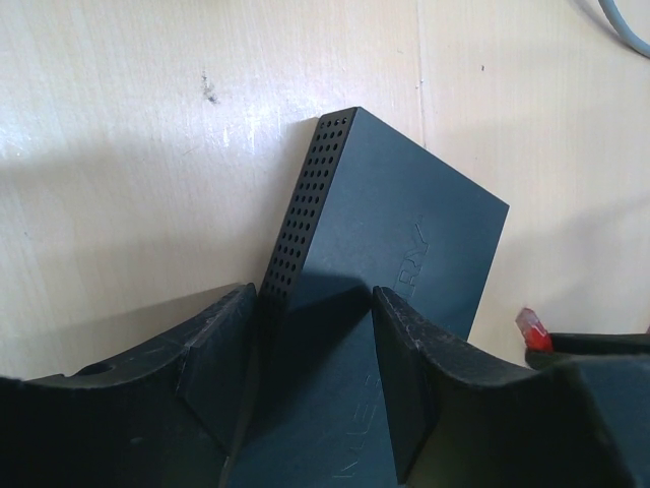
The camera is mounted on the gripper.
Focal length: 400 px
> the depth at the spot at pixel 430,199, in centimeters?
16.1 centimeters
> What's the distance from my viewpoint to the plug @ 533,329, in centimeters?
24.9 centimeters
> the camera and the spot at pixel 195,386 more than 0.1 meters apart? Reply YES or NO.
NO
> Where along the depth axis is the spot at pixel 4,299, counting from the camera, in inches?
4.4 inches
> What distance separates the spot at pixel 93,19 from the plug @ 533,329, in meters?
0.266 meters
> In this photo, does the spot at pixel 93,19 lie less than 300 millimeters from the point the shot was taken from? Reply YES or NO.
YES
